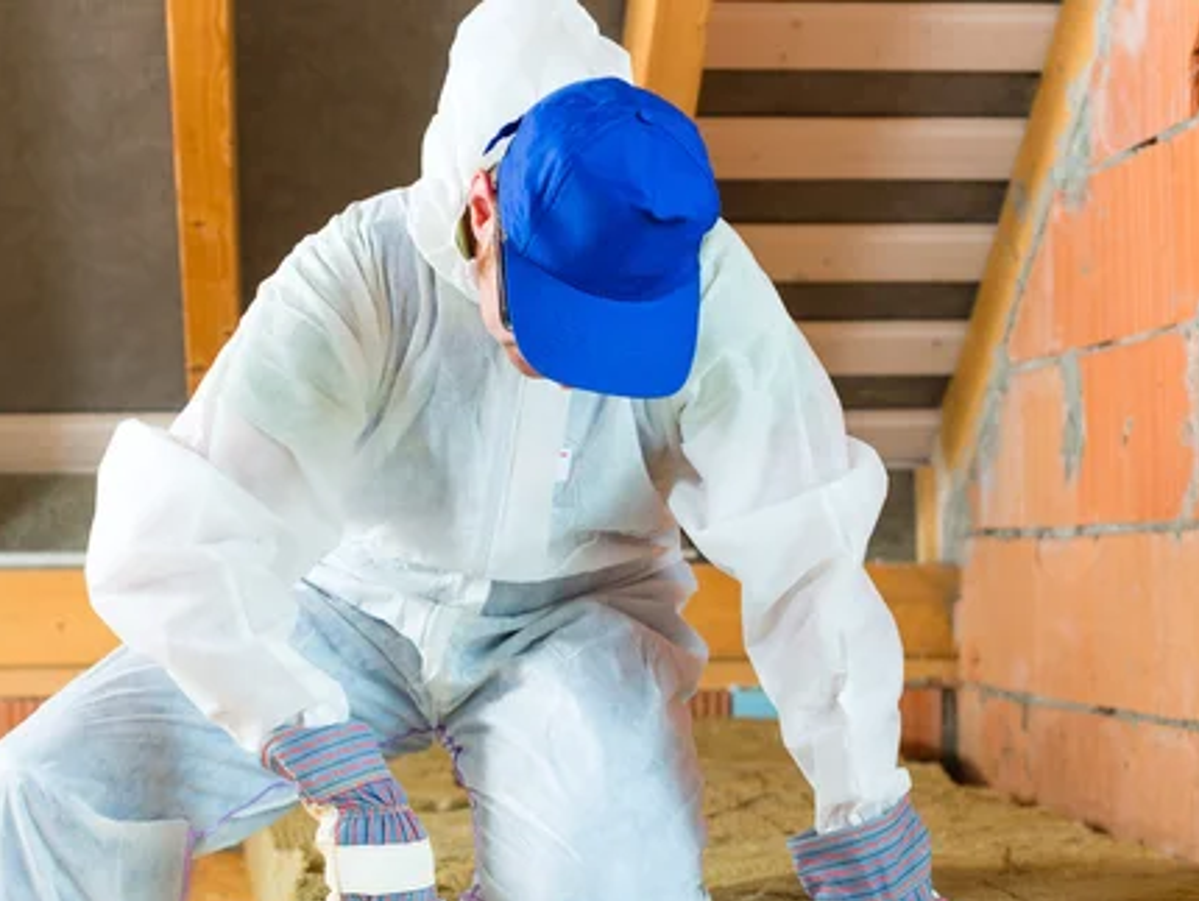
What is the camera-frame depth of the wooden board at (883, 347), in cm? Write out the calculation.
Edge pixels: (805, 335), (965, 335)
Real span parallel to the image plane ~ 31.1 cm
Span in pixels = 965 - 805 = 160 px
Focal length ~ 1830 px
Distance = focal length * real span / span in pixels = 1830 * 31.1 / 160 = 355.7 cm
